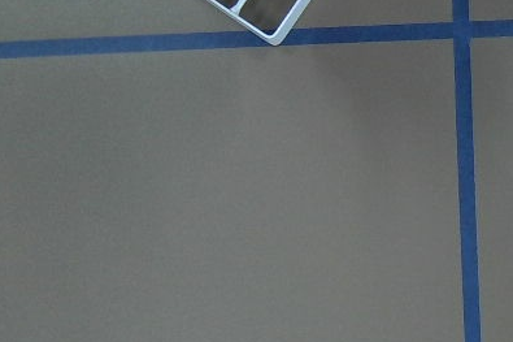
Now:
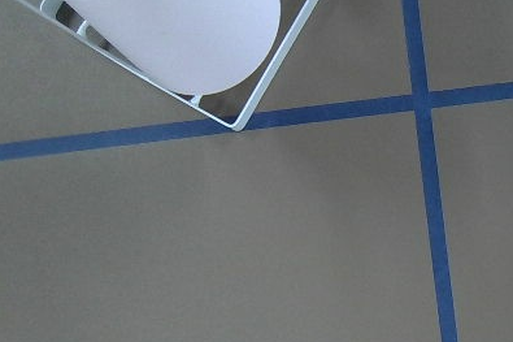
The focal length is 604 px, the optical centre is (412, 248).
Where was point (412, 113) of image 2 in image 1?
[451, 41]
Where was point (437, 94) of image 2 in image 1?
[477, 24]
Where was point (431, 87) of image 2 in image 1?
[472, 17]
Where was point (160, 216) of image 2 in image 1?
[190, 125]
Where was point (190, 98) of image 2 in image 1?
[230, 7]
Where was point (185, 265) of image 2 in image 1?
[211, 176]
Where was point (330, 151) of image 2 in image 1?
[366, 73]
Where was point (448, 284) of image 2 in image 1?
[473, 216]
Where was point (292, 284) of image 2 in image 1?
[317, 203]
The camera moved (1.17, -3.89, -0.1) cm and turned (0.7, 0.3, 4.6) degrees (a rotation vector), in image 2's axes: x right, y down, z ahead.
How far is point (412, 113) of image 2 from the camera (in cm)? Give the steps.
Match in image 1: (451, 41)
Lens distortion: small
Corrected for the turn = (451, 41) rotated by (-0.7, -0.3, -4.6) degrees = (431, 47)
Parallax in y = 47 - 113 = -66 px
Pixels from centre = 47 - 248 = -201 px
Depth = (focal length * move down - pixels from centre * move ahead) / parallax = (604 * (-3.89) - (-201) * (-0.1)) / (-66) = (-2349.56 - 20.1) / (-66) = -2369.66 / (-66) = 35.9 cm
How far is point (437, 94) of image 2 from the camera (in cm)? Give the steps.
Match in image 1: (477, 24)
Lens distortion: small
Corrected for the turn = (477, 24) rotated by (-0.7, -0.3, -4.6) degrees = (456, 28)
Parallax in y = 28 - 94 = -66 px
Pixels from centre = 28 - 248 = -220 px
Depth = (focal length * move down - pixels from centre * move ahead) / parallax = (604 * (-3.89) - (-220) * (-0.1)) / (-66) = (-2349.56 - 22) / (-66) = -2371.56 / (-66) = 35.9 cm
